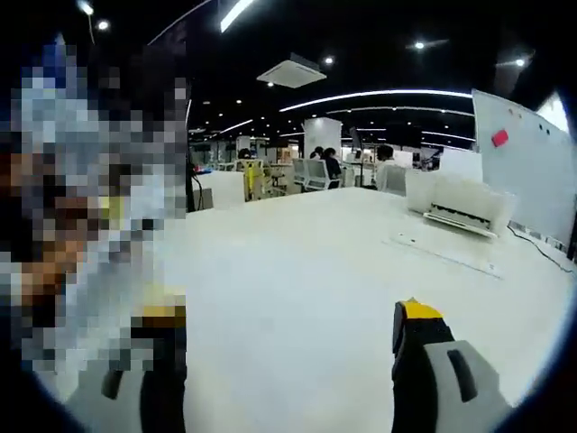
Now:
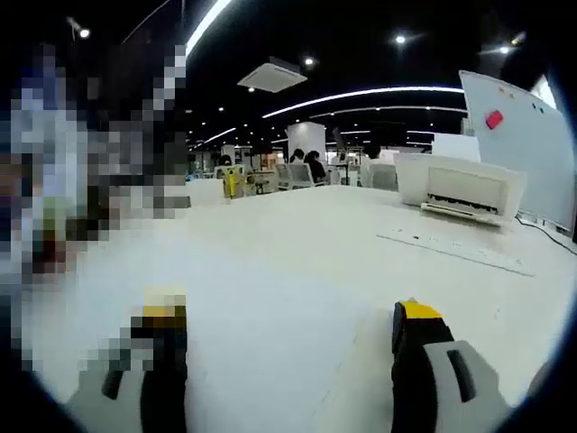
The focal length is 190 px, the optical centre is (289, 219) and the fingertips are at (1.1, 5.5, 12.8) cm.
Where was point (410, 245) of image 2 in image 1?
[410, 250]
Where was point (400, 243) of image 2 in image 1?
[401, 248]
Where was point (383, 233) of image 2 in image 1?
[390, 237]
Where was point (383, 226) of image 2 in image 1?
[390, 232]
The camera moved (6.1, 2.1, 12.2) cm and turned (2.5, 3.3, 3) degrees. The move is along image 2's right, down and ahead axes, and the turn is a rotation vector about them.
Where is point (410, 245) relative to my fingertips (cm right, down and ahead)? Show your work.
Match in image 1: (410, 250)
Lens distortion: too large to triangulate
Depth by eye ≈ 21.3 cm
Right of the camera ≈ 16.1 cm
Down from the camera ≈ 3.6 cm
Offset = (right, down, depth) − fingertips = (16.1, 3.6, 21.3) − (1.1, 5.5, 12.8) = (15.0, -1.9, 8.5) cm
Between the fingers? no
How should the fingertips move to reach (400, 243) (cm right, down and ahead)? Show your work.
Match in image 1: (401, 248)
Lens distortion: too large to triangulate
Depth by eye ≈ 22.4 cm
Right of the camera ≈ 15.1 cm
Down from the camera ≈ 3.3 cm
Offset = (right, down, depth) − fingertips = (15.1, 3.3, 22.4) − (1.1, 5.5, 12.8) = (14.0, -2.2, 9.6) cm
Between the fingers? no
